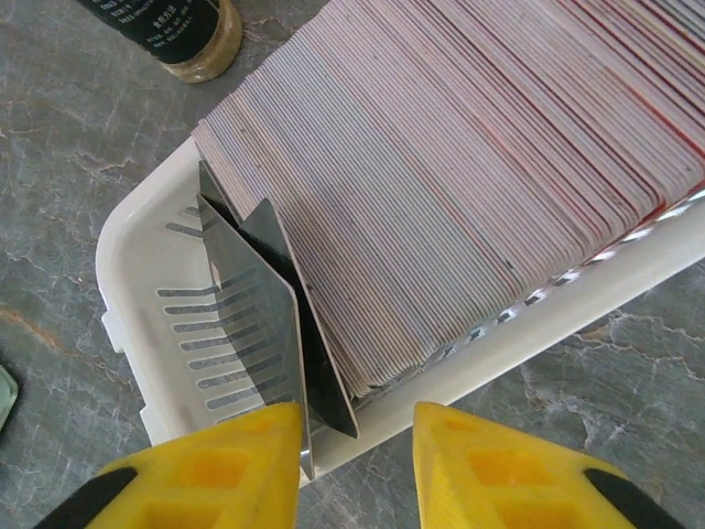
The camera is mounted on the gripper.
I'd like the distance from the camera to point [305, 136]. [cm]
roughly 10 cm
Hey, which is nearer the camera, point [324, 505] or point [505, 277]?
point [505, 277]
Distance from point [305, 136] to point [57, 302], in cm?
roughly 18 cm
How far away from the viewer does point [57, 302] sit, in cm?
roughly 21 cm
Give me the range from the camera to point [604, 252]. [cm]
roughly 8 cm
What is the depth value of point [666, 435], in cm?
roughly 12 cm
